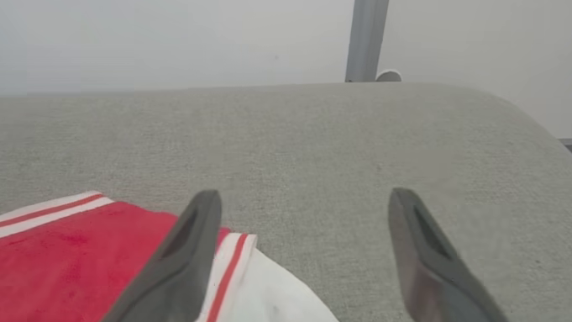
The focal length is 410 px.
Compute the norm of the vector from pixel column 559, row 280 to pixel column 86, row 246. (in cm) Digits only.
24.9
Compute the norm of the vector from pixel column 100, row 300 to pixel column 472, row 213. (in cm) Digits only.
21.3
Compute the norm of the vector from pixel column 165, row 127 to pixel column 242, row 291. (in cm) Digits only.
15.7
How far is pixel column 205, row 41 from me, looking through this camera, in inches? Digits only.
20.5
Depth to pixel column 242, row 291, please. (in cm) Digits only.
21.1
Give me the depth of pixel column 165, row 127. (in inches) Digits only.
12.6
